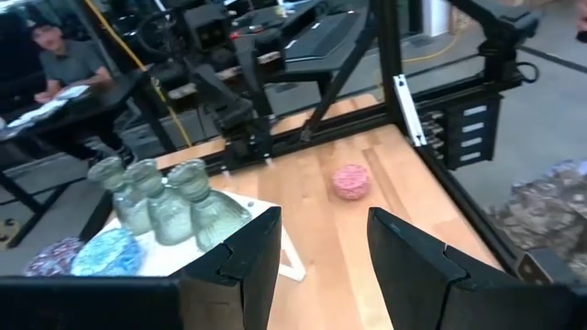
[request] Advance the TCP 30 centimetres along its approach direction: would it remain short of the pink sponge at (351, 182)?
[reply] Yes
[request] Gripper needs to go left or right to reach the pink sponge at (351, 182)?
[reply] Right
